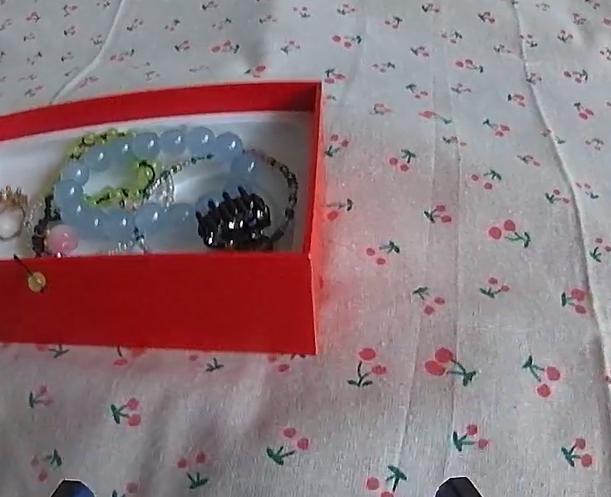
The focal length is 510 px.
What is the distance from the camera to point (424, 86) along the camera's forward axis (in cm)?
29.3

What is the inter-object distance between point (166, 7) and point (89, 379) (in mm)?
297

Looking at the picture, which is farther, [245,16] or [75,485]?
[245,16]

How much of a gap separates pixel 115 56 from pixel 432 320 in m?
0.291

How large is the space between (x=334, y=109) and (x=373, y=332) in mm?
130

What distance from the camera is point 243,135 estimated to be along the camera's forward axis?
206mm

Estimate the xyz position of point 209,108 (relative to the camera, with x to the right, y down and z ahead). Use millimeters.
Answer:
(-39, -60, 210)

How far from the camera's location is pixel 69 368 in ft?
0.595

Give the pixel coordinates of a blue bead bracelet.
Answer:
(76, 198)

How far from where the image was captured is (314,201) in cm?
15.7

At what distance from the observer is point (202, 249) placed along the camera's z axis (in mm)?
173

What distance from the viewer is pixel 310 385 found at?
17.2cm

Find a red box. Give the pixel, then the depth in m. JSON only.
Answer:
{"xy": [115, 306], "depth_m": 0.167}

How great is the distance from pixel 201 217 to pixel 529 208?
0.147 metres

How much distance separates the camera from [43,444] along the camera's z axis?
0.524 ft

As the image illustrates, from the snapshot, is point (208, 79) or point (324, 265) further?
point (208, 79)

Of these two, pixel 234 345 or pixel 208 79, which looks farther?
pixel 208 79

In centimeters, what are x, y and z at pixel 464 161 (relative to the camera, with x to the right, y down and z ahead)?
(7.6, -4.4, 23.8)

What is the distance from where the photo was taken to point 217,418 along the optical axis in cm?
16.4
